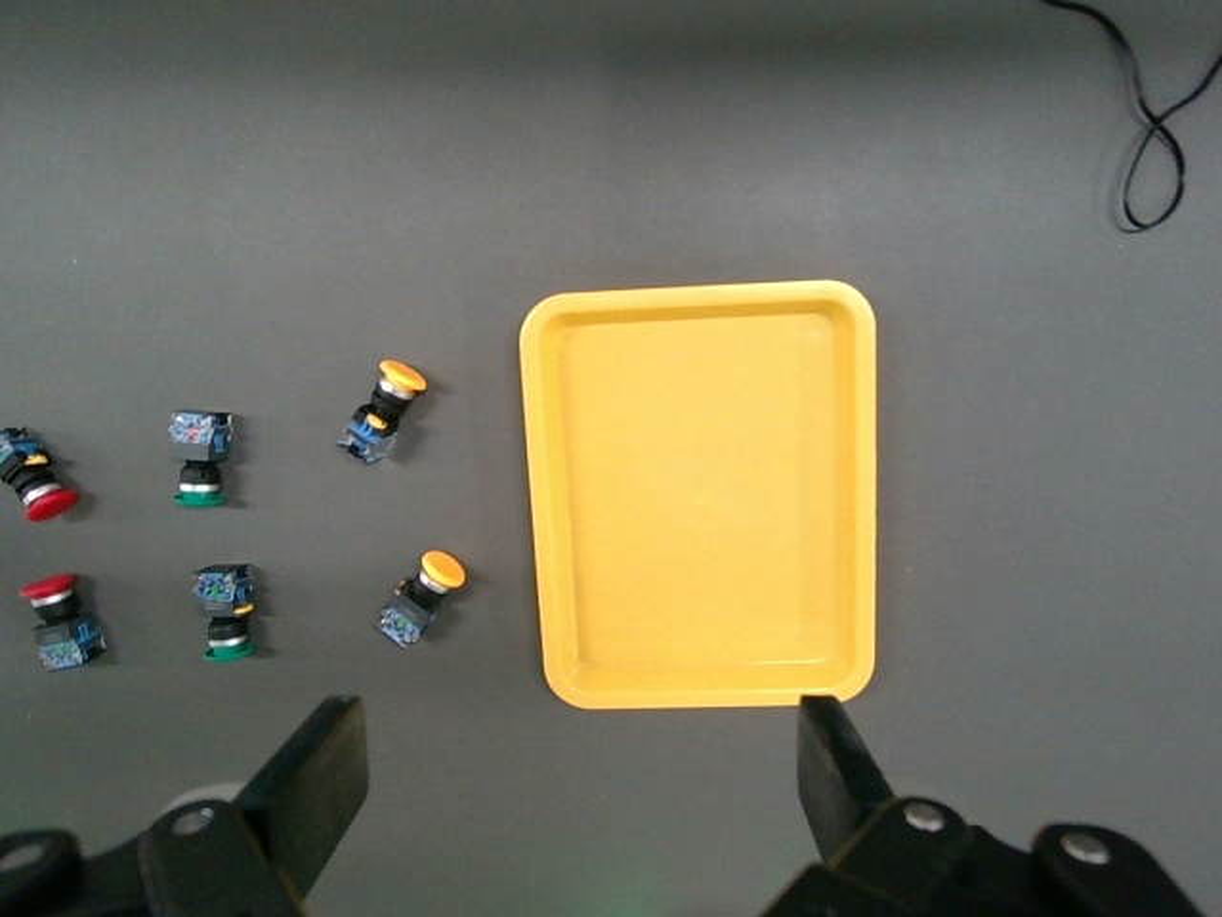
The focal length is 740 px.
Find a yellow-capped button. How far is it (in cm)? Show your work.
Position in the image: (443, 568)
Edges: (426, 553), (459, 585)
Size in the image = √((459 - 426)² + (585 - 553)²) = 46 px
Real size ≈ 3.8 cm
Depth = focal length · real size / size in the image = 740 · 3.8 / 46 = 61.1 cm
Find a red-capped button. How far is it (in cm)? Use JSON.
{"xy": [58, 501], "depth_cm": 62.0}
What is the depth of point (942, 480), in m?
0.587
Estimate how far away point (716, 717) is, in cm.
63.2
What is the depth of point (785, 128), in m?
0.554
